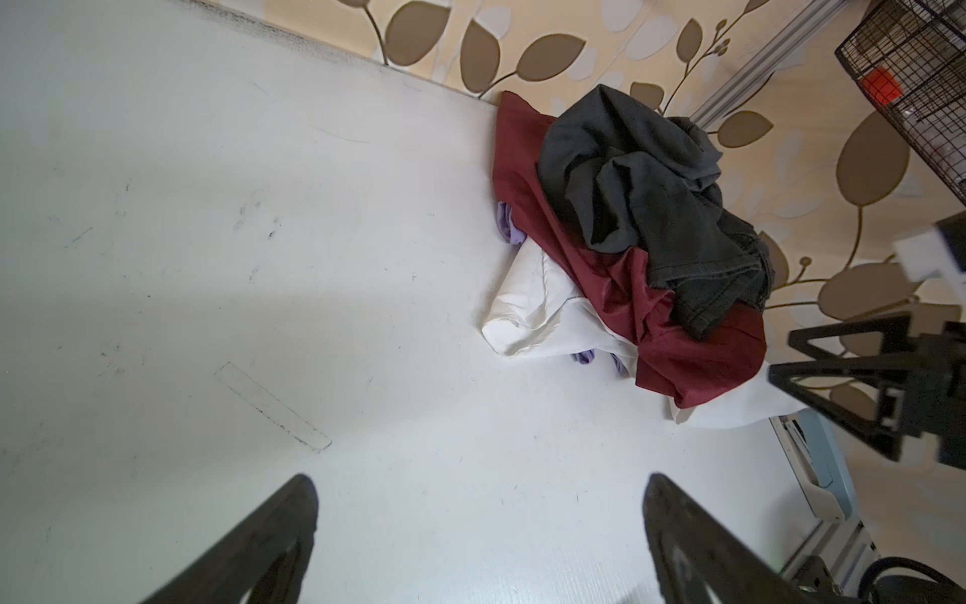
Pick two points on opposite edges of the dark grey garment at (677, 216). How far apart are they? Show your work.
Physical size ≈ 31.7 cm
Opposite edges: (561, 115), (768, 295)
Apparent size = √((768 − 561)² + (295 − 115)²) = 274 px
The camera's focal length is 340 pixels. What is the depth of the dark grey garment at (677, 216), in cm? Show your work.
Depth = focal length × physical size / apparent size = 340 × 31.7 / 274 = 39.3 cm
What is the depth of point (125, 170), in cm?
24.9
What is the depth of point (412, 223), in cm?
36.0
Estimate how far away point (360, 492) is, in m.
0.236
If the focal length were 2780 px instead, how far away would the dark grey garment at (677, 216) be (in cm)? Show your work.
Depth = focal length × physical size / apparent size = 2780 × 31.7 / 274 = 321.6 cm
